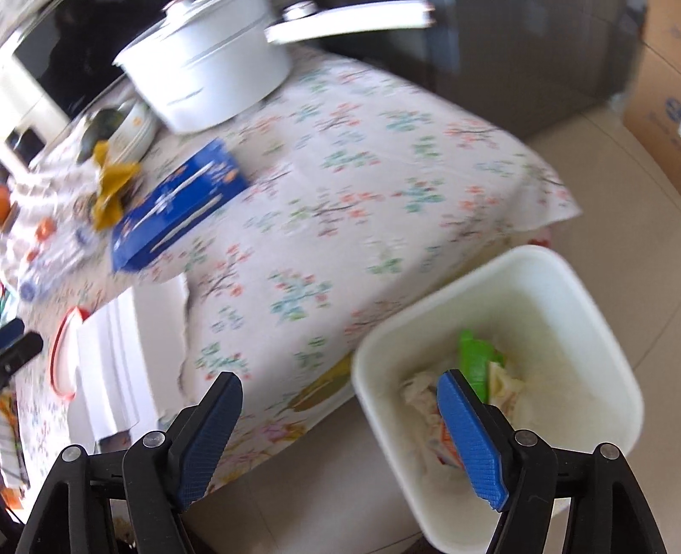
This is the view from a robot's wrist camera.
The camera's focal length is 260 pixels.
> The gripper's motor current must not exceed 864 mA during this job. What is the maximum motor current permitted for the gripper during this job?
The maximum permitted motor current is 864 mA.
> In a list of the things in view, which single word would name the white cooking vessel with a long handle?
Pot
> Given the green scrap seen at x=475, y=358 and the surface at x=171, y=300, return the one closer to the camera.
the surface at x=171, y=300
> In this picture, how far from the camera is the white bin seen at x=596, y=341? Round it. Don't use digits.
twenty centimetres
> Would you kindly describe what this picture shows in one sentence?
The picture shows a table with a floral covering that holds a white cooking vessel, a blue box and assorted items, beside a white bin containing some refuse, with two blue-padded gripper fingers in the foreground.
